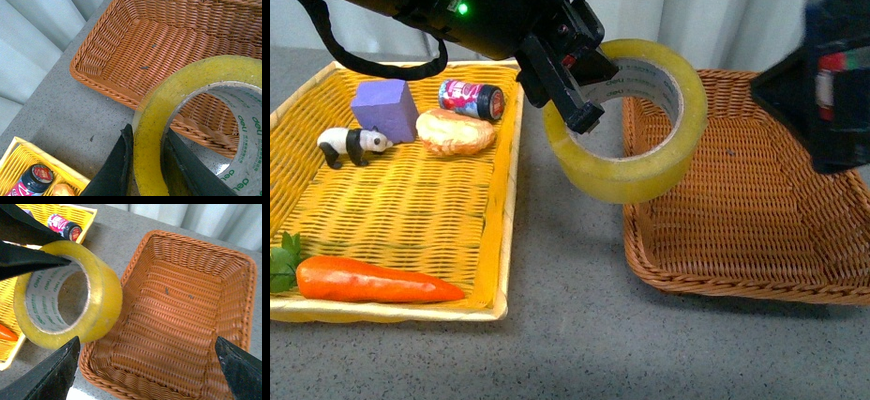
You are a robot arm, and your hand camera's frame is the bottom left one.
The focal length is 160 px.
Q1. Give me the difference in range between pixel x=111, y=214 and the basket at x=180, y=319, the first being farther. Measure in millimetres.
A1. 179 mm

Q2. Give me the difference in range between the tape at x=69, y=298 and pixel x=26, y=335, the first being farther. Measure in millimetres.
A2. 200 mm

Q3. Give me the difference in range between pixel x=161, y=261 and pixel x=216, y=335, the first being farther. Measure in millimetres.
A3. 88 mm

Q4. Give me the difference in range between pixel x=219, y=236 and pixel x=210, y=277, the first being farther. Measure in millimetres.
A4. 82 mm

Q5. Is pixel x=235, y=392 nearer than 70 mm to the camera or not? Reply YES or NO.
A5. NO

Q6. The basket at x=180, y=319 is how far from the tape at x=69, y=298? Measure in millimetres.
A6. 247 mm

